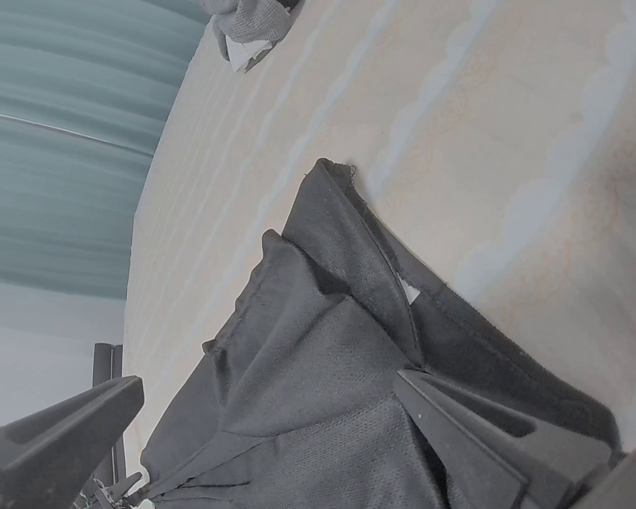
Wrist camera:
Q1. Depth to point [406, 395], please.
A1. About 0.091 m

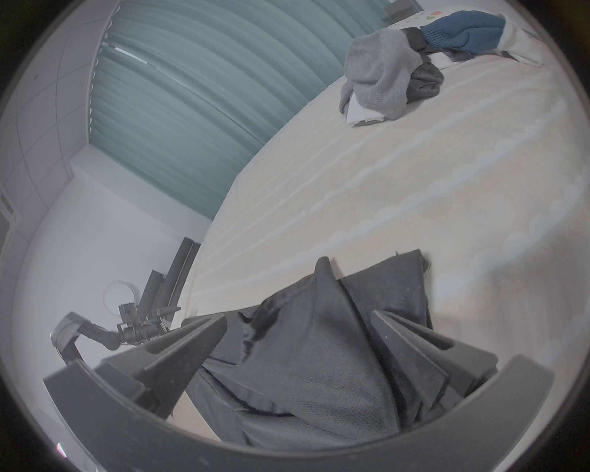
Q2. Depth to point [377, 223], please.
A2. About 0.142 m

